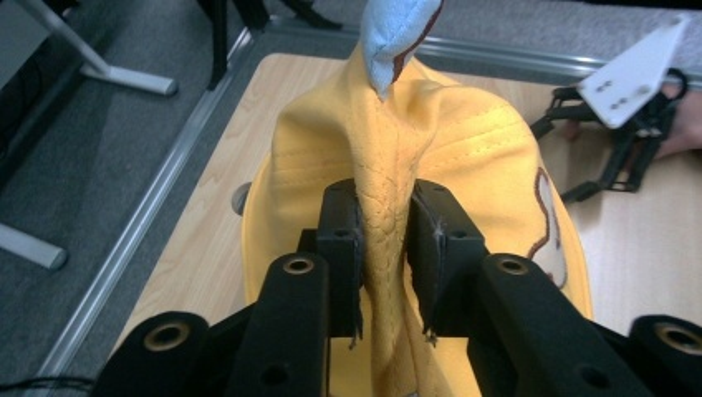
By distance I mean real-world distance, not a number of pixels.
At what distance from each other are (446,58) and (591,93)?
1.08 m

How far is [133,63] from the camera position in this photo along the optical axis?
160.1 centimetres

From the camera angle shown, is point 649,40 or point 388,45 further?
point 649,40

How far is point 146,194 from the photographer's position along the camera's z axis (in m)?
1.28

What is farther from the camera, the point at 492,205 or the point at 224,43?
the point at 224,43

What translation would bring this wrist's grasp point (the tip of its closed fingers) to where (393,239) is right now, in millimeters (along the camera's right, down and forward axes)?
(1, 3, -22)

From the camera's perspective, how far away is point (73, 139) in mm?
1457

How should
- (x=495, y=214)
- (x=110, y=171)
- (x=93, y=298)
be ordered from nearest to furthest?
1. (x=495, y=214)
2. (x=93, y=298)
3. (x=110, y=171)

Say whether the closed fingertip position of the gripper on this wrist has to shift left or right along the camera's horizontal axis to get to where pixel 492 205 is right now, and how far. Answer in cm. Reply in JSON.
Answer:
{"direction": "right", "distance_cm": 4.4}

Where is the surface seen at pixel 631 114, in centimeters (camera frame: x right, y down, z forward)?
(24.2, -7.3, 30.8)

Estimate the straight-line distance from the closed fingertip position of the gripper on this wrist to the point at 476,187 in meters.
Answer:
0.05

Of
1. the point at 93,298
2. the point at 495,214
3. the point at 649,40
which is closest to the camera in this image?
the point at 495,214

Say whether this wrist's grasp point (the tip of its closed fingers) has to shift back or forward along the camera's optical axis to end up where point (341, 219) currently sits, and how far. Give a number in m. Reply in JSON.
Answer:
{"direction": "back", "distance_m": 0.028}

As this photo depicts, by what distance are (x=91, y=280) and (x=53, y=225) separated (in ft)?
1.00

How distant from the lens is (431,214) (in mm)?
88

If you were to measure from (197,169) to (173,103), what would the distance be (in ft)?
1.20

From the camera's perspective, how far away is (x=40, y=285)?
1.19 m

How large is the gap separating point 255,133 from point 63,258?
1.12m

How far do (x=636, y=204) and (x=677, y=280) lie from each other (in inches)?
3.33

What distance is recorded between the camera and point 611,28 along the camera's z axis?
1.24 m

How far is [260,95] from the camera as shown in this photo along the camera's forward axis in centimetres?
55.2

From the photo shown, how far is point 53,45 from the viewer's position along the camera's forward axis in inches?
68.71

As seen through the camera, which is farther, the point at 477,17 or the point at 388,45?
the point at 477,17

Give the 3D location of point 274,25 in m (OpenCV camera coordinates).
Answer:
(-0.341, -0.768, 1.584)

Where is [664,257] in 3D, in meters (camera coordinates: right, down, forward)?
(0.322, 0.060, 0.366)

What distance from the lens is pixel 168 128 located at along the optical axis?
1.40 metres

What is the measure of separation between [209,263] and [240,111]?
23.5 cm
